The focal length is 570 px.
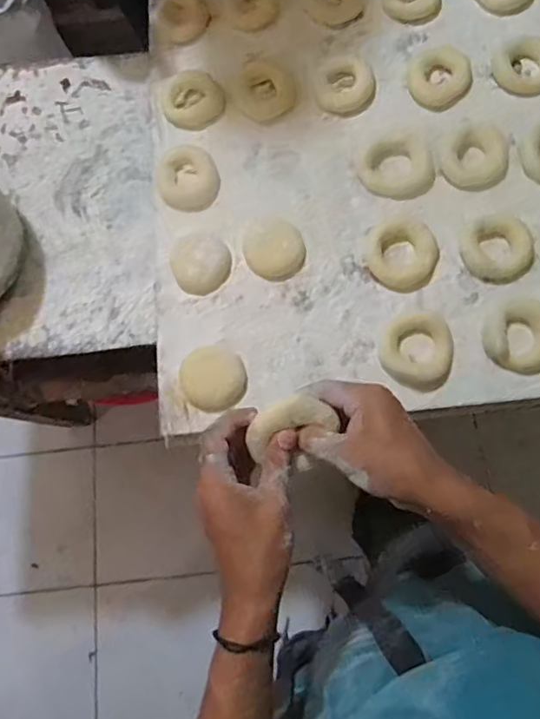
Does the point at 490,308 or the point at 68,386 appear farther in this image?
the point at 68,386

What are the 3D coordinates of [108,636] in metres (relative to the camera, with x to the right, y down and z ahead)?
(-0.347, 0.585, 1.301)

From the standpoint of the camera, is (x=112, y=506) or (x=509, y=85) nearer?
(x=509, y=85)

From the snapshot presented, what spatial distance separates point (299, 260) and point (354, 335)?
0.318ft

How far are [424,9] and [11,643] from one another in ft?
4.63

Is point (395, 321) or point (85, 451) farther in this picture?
point (85, 451)

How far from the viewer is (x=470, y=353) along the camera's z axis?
57.4cm

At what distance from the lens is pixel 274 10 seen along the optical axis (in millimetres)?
671

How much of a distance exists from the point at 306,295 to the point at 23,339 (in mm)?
314

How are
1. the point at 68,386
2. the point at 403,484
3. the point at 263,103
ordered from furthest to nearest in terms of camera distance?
1. the point at 68,386
2. the point at 263,103
3. the point at 403,484

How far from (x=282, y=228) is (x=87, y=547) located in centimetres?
100.7

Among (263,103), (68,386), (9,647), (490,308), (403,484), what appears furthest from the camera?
(9,647)

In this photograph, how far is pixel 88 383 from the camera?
92.8 centimetres

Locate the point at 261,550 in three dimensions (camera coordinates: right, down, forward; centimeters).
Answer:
(-0.5, 12.4, 39.4)

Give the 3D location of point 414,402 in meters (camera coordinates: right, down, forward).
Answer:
(0.144, 0.040, 0.576)

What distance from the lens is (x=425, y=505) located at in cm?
39.5

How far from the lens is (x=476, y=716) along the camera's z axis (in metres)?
0.33

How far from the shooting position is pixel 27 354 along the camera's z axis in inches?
24.62

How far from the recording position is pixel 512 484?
4.277 feet

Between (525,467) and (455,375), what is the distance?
0.85 m

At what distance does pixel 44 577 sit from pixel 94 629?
0.16m

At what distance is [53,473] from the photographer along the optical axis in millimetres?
1339

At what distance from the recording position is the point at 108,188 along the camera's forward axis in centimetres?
66.1
